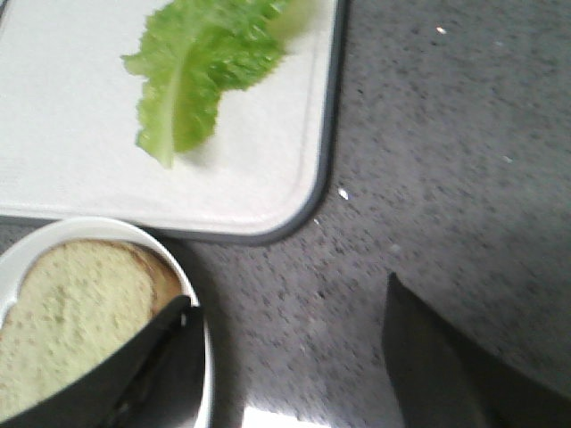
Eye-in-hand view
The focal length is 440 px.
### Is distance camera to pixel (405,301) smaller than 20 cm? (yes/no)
yes

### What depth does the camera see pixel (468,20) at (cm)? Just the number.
25.7

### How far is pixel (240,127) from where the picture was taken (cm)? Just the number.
27.4

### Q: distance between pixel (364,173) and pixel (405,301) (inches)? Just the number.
5.8

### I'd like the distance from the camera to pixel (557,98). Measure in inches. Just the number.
8.9

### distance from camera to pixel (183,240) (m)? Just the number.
0.265

